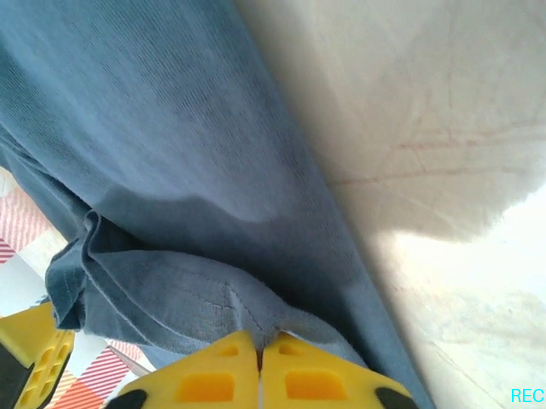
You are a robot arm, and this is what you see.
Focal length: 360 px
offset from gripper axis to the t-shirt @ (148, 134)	1.2 inches to the left, 2.0 inches up
